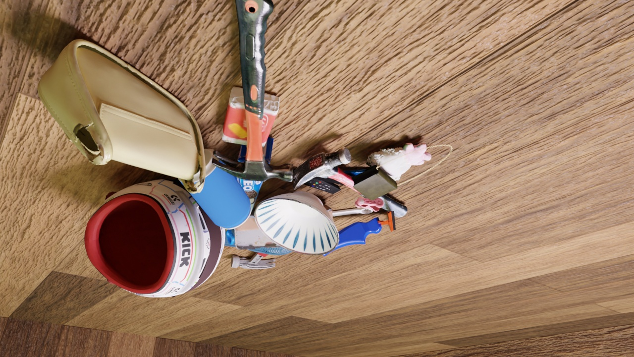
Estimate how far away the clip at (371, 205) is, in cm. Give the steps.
Edge pixels: (354, 203), (383, 205)
Actual size: about 5.8 cm
Size in the image = sqrt((383 - 354)^2 + (205 - 203)^2) = 29 px
Focal length: about 450 px
Distance = focal length * actual size / size in the image = 450 * 5.8 / 29 = 90.0 cm
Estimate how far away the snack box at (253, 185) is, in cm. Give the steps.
Edge pixels: (270, 136), (251, 211)
Actual size: about 15.1 cm
Size in the image = sqrt((270 - 251)^2 + (211 - 136)^2) = 77 px
Distance = focal length * actual size / size in the image = 450 * 15.1 / 77 = 88.2 cm
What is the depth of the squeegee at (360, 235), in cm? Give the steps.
Edge pixels: (323, 255), (393, 212)
Actual size: about 19.2 cm
Size in the image = sqrt((393 - 323)^2 + (255 - 212)^2) = 82 px
Distance = focal length * actual size / size in the image = 450 * 19.2 / 82 = 105.4 cm
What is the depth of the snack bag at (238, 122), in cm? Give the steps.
Edge pixels: (242, 88), (230, 143)
Actual size: about 9.1 cm
Size in the image = sqrt((242 - 230)^2 + (143 - 88)^2) = 56 px
Distance = focal length * actual size / size in the image = 450 * 9.1 / 56 = 73.1 cm
